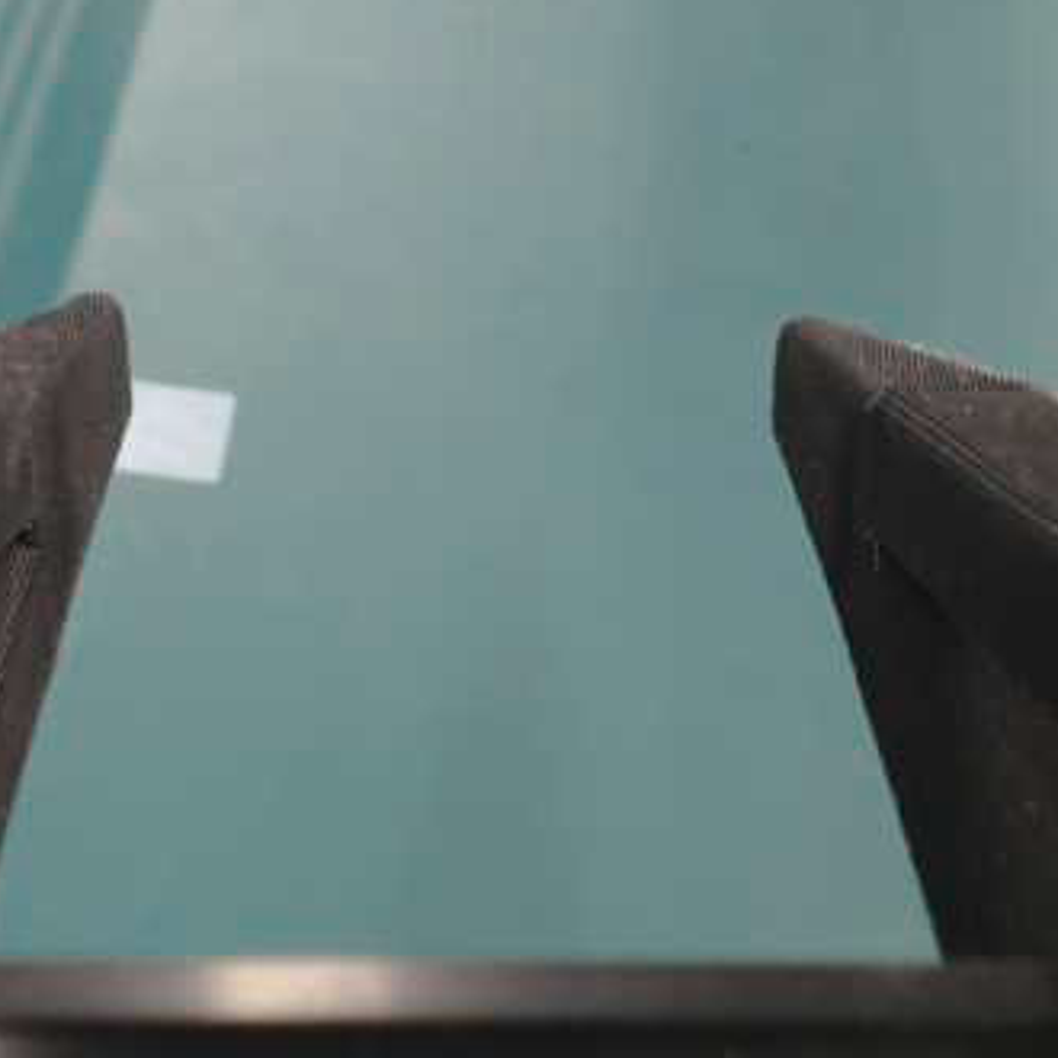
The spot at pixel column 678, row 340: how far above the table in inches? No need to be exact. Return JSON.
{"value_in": 0}

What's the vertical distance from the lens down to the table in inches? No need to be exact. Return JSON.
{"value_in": 10}

